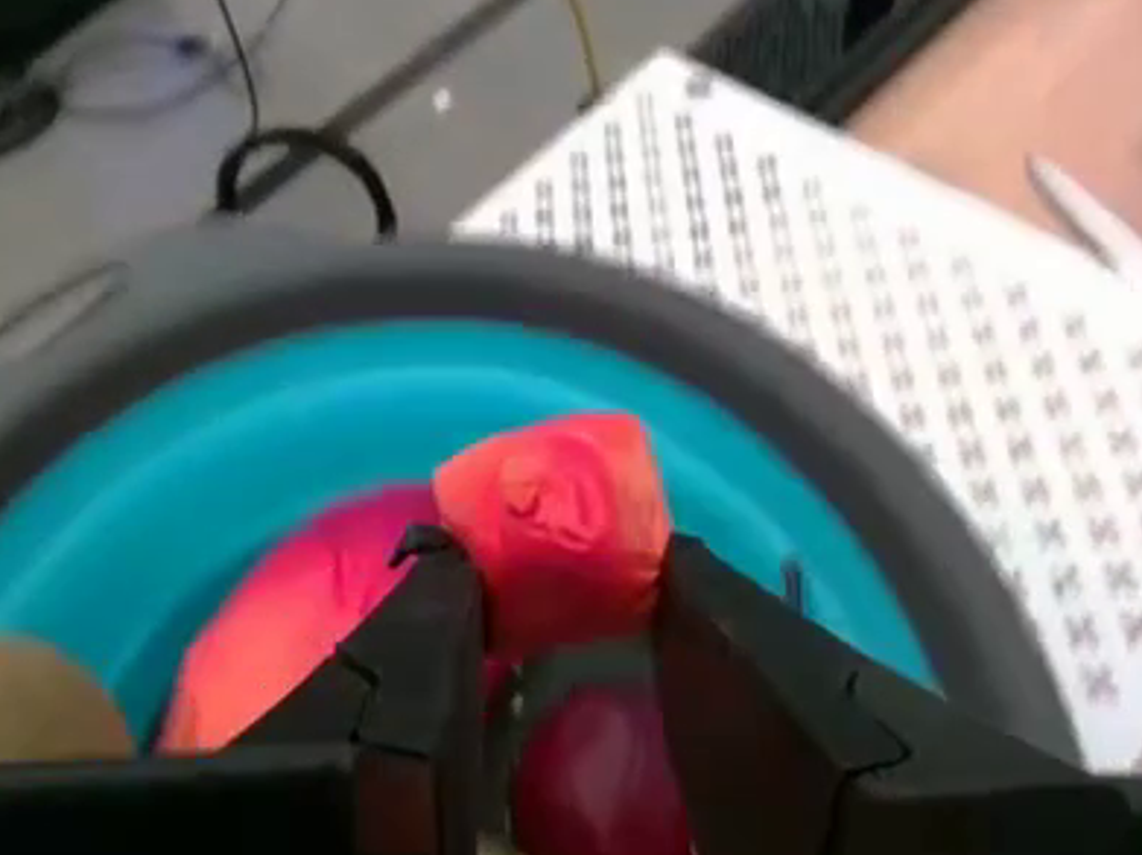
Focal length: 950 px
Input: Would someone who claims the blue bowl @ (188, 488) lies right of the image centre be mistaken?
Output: yes
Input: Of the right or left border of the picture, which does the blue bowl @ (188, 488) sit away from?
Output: right
